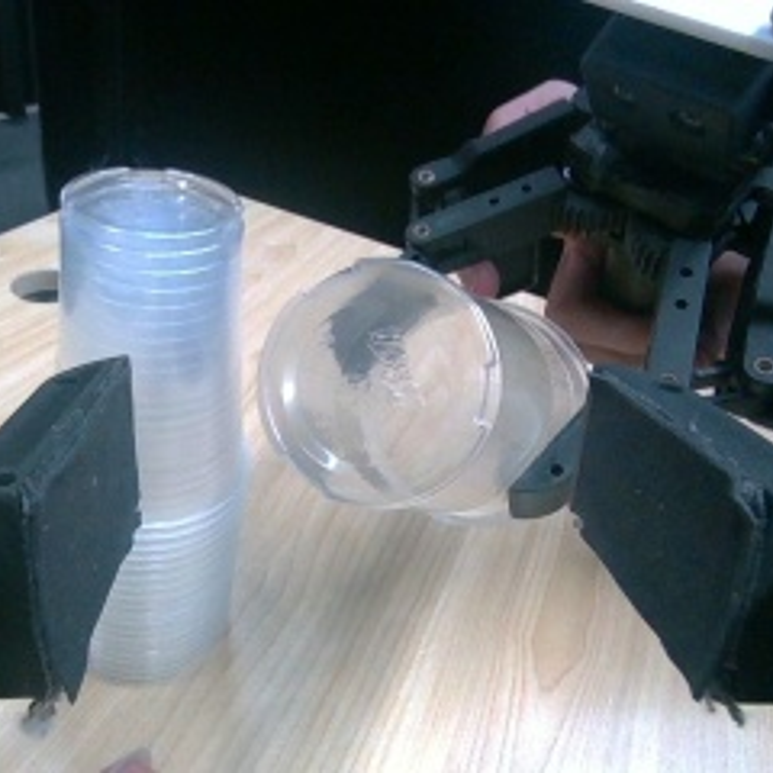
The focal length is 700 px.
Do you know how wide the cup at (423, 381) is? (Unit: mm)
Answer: Probably around 44 millimetres.
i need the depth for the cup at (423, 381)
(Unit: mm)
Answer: The cup at (423, 381) sits about 132 millimetres away.
